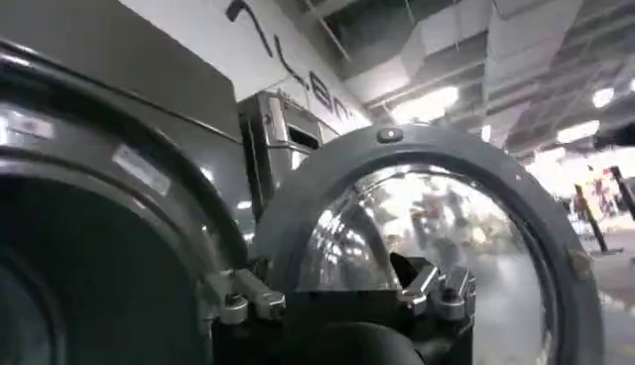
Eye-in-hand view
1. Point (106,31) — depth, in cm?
Its depth is about 42.0cm.
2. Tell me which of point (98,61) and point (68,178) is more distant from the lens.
Point (98,61) is further.
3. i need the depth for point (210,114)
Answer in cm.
56.7cm.
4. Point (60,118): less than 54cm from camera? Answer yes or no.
Yes
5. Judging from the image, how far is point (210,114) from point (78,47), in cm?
About 21.4cm apart.
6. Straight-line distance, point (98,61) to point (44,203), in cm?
My estimate is 19.1cm.
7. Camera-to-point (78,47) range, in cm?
Approximately 37.7cm.
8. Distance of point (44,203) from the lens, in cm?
Looks like 30.2cm.
